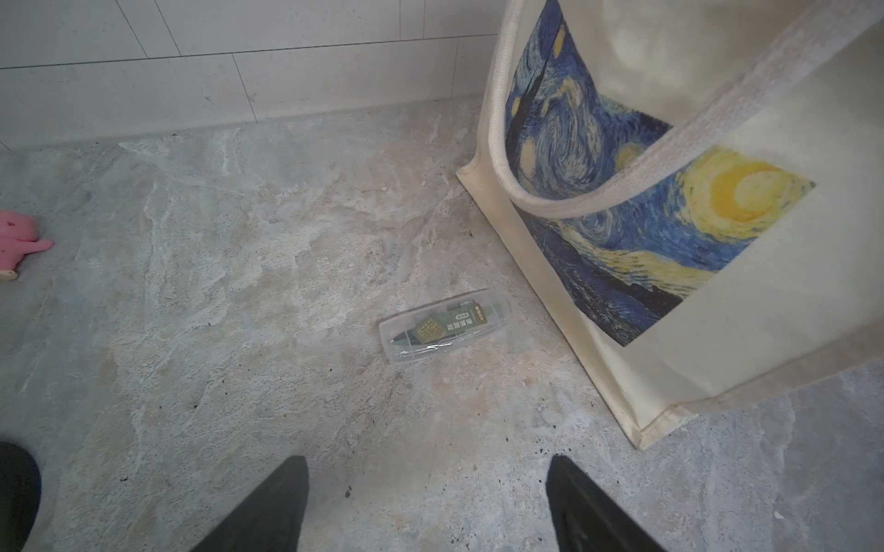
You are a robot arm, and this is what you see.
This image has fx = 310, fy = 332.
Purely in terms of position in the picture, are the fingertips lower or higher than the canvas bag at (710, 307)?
The fingertips are lower in the picture.
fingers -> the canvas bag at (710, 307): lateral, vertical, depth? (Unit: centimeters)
Should be 15.9 centimeters to the right, 0.1 centimeters up and 8.9 centimeters forward.
